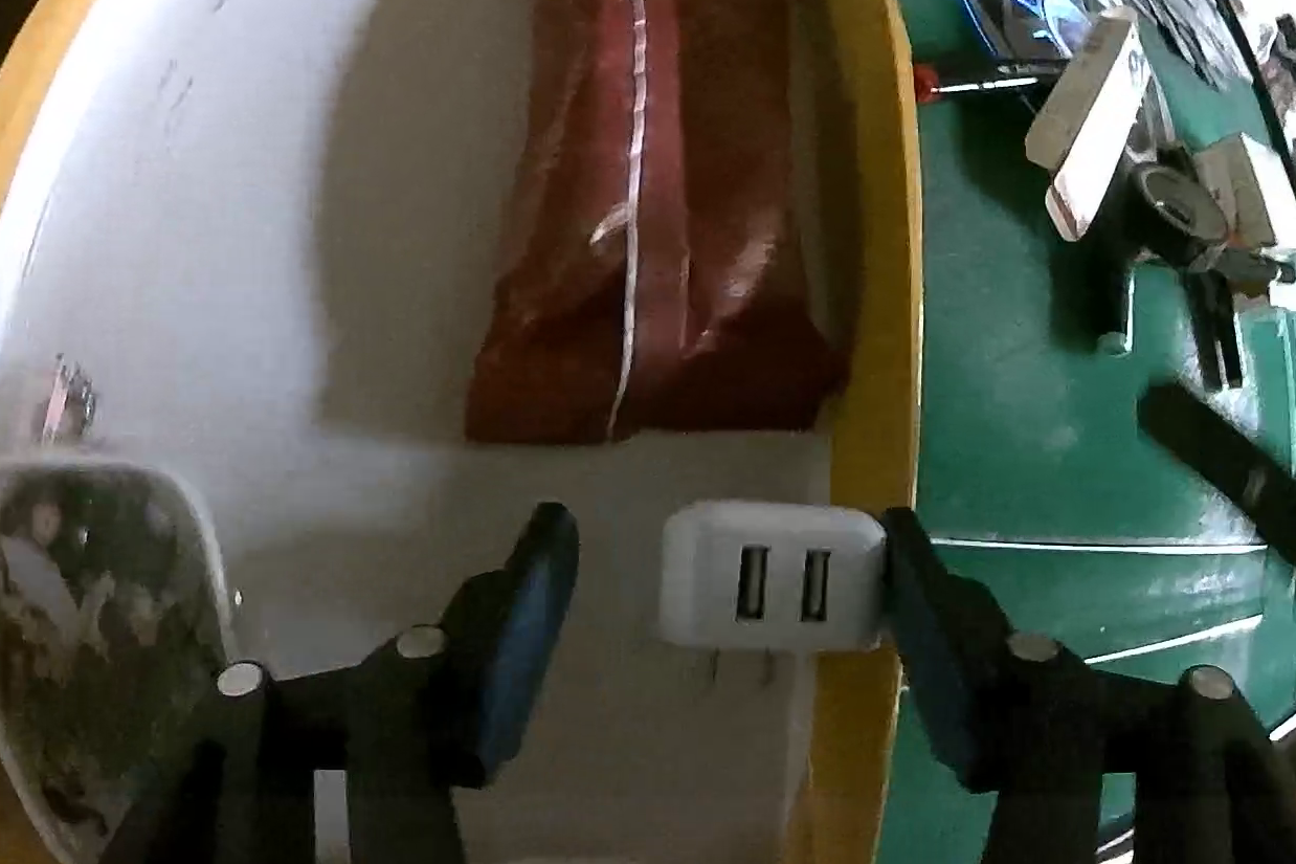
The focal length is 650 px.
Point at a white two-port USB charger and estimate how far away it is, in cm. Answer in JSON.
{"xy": [771, 574], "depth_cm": 10.3}
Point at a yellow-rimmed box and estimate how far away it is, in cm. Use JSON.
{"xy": [875, 123], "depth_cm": 15.2}
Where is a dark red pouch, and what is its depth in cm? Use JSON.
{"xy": [655, 184], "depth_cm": 13.2}
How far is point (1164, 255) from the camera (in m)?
0.23
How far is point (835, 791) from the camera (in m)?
0.12
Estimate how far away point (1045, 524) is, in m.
0.20
